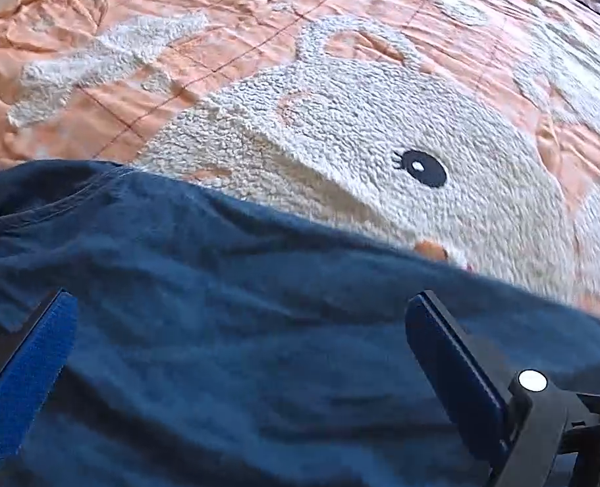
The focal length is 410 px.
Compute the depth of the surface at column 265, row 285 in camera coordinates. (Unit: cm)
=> 17.4cm
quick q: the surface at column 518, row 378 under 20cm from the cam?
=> yep
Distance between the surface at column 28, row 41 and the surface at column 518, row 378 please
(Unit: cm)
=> 39.2cm
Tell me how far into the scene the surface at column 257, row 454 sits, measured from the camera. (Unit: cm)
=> 13.7cm
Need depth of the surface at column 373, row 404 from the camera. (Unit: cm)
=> 15.2cm
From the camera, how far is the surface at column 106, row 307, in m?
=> 0.147m
